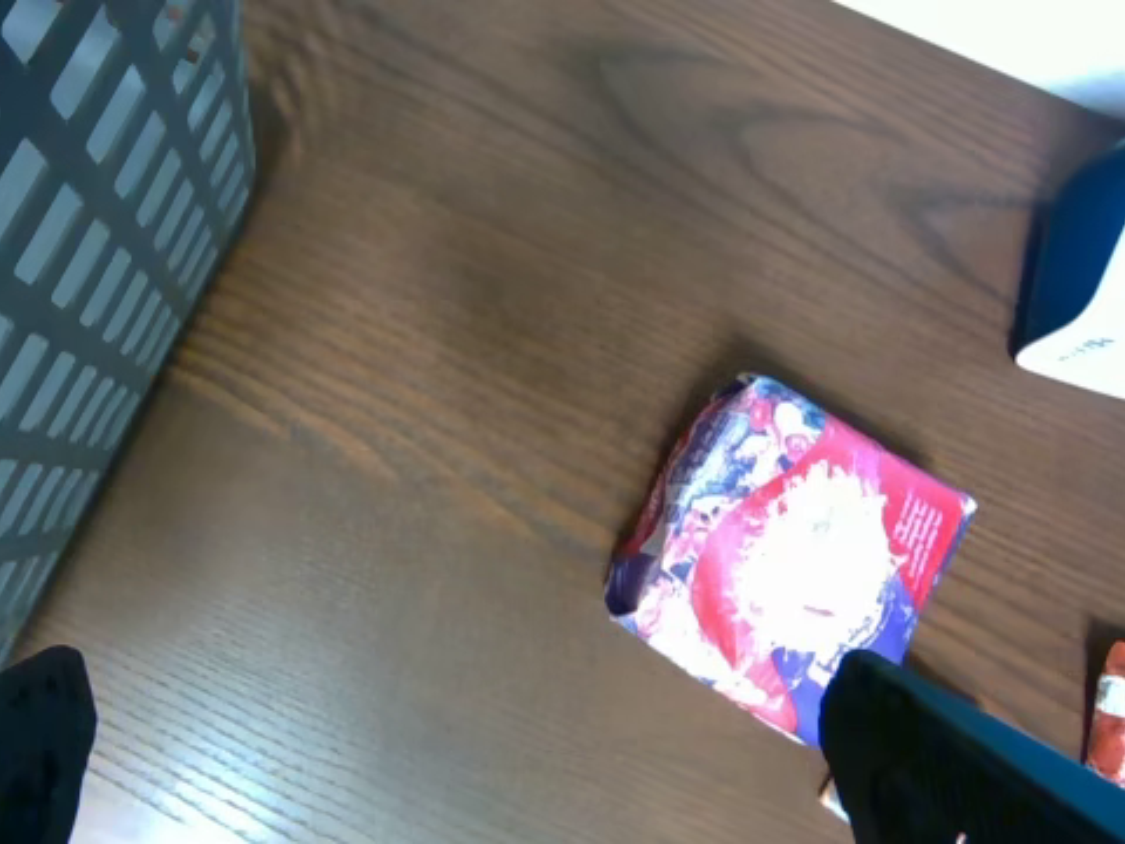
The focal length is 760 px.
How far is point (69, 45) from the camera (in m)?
0.170
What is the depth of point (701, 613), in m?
0.321
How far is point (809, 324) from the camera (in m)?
0.408
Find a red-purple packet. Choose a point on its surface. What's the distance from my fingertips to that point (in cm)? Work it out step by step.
Where the fingertips would meet: pixel (447, 693), depth ≈ 9.5 cm
Red-purple packet: pixel (786, 552), depth ≈ 32.2 cm
Ahead = object depth − fingertip depth = 32.2 − 9.5 = 22.7 cm
Right of the fingertips ≈ 14.1 cm
Down from the fingertips ≈ 2.1 cm
Total distance = √(ahead² + right² + down²) = √(22.7² + 14.1² + 2.1²) = 26.8 cm
